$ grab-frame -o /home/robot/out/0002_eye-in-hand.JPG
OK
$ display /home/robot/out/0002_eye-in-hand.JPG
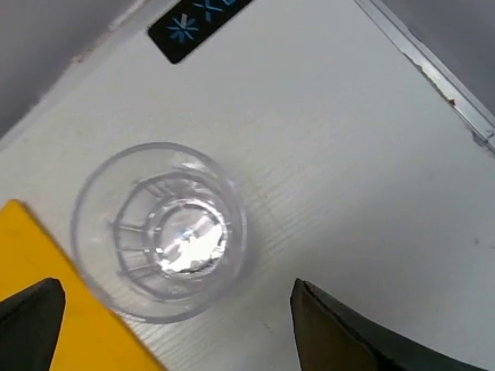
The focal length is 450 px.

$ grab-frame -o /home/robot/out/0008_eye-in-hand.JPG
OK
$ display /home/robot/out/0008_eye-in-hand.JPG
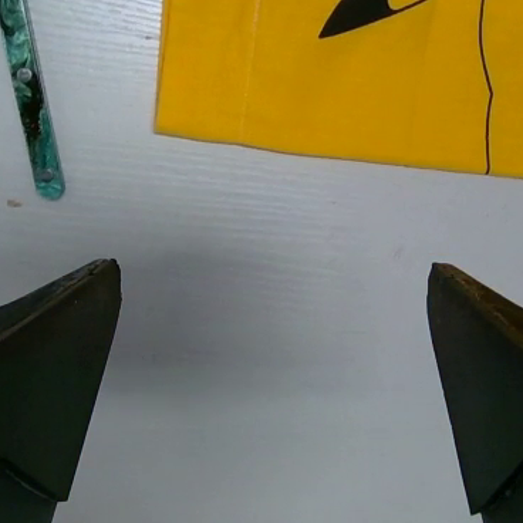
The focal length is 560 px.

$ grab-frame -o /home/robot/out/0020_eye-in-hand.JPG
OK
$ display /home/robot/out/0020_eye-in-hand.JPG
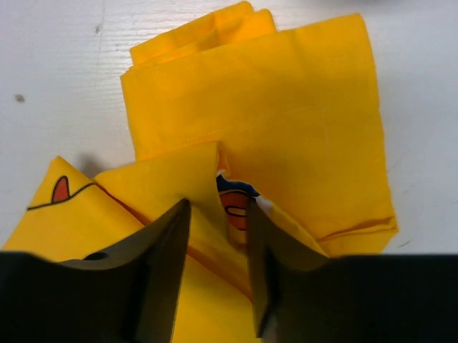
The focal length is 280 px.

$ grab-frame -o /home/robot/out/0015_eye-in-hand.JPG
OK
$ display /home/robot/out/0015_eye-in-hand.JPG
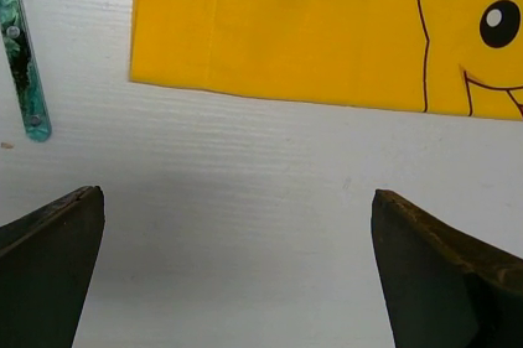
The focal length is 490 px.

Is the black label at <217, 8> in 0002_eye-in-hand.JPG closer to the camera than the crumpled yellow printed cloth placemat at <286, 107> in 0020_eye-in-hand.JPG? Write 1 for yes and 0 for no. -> 0
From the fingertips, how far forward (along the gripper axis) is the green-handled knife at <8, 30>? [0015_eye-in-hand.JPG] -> 11.8 centimeters
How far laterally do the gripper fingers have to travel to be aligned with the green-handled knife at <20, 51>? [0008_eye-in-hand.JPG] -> left 11.6 centimeters
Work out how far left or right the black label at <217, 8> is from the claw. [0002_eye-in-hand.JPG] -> right 2.0 centimeters
